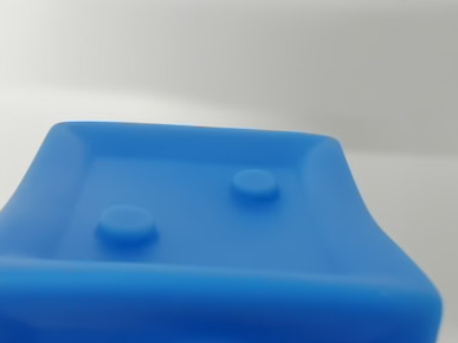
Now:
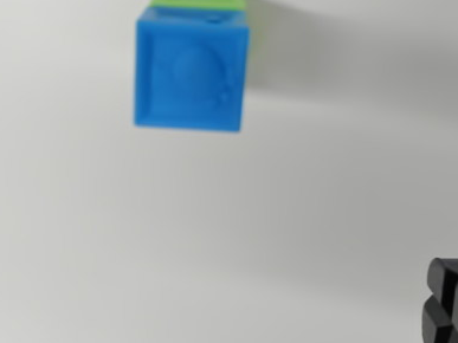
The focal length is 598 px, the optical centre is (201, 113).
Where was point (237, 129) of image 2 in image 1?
out of view
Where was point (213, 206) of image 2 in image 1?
out of view
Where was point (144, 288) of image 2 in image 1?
out of view
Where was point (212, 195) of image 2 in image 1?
out of view
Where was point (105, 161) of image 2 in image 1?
out of view
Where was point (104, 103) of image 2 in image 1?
out of view
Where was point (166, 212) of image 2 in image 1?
out of view
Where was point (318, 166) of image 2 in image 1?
out of view
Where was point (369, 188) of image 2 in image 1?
out of view
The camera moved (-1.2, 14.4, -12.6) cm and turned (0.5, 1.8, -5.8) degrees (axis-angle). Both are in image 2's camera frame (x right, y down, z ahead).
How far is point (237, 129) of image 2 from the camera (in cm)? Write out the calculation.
Match in image 1: out of view, so can't triangulate
Depth ≈ 29.7 cm
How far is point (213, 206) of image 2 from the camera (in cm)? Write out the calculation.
Match in image 1: out of view, so can't triangulate
Depth ≈ 42.5 cm
